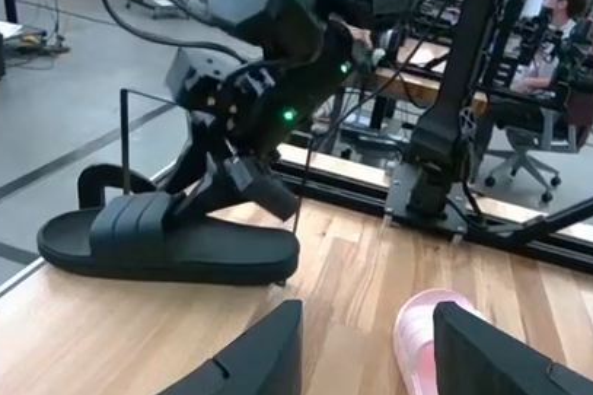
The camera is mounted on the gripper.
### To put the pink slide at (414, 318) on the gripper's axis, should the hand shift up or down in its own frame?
In the end effector's frame, pointing straight at the pink slide at (414, 318) requires the gripper to move down.

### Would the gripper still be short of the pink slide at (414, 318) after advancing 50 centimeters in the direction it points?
Nope

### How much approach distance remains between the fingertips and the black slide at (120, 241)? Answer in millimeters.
316 millimeters along the approach axis.

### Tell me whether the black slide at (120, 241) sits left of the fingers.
Yep

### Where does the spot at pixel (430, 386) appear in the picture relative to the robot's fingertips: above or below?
In the picture, the spot at pixel (430, 386) is below the robot's fingertips.

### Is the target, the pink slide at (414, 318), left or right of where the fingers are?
The answer is right.

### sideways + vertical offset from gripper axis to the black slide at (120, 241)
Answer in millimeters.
You'd move 209 millimeters to the left and 93 millimeters down.

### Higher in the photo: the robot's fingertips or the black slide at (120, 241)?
In the photo, the black slide at (120, 241) appears higher than the robot's fingertips.

